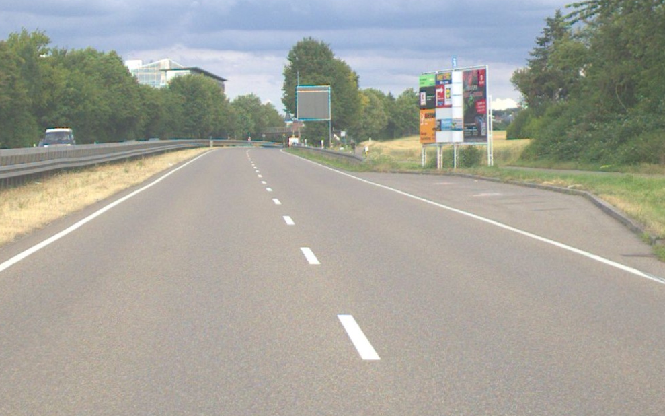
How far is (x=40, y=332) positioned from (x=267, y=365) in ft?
9.58

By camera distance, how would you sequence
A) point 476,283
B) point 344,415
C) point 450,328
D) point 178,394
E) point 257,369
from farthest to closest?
1. point 476,283
2. point 450,328
3. point 257,369
4. point 178,394
5. point 344,415

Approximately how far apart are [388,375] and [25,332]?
4013 mm

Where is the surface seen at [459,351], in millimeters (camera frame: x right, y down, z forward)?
(920, 1031, 16682)

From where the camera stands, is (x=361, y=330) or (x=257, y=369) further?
(x=361, y=330)

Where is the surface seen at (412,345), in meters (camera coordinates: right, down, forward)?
(0.59, 1.00, 17.01)

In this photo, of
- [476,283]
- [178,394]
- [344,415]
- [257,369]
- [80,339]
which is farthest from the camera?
[476,283]

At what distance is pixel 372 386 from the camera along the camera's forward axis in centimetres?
1423

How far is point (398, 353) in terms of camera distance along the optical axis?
53.5 feet

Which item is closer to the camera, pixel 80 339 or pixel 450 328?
pixel 80 339

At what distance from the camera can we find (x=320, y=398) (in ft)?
44.7

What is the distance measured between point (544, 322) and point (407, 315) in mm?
1310

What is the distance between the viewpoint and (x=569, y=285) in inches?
931

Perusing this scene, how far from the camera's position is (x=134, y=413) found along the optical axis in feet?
42.3

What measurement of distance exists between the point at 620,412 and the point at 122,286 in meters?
10.8

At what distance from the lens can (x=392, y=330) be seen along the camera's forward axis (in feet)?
60.3

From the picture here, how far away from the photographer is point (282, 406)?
519 inches

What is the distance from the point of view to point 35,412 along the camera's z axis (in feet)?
42.0

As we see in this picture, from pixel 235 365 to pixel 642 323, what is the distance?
15.5 feet

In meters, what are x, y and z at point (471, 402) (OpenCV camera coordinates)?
(0.80, 1.12, 13.35)

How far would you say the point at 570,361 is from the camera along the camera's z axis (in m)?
15.9

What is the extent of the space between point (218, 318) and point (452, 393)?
19.3 feet

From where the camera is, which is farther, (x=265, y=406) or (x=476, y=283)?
(x=476, y=283)
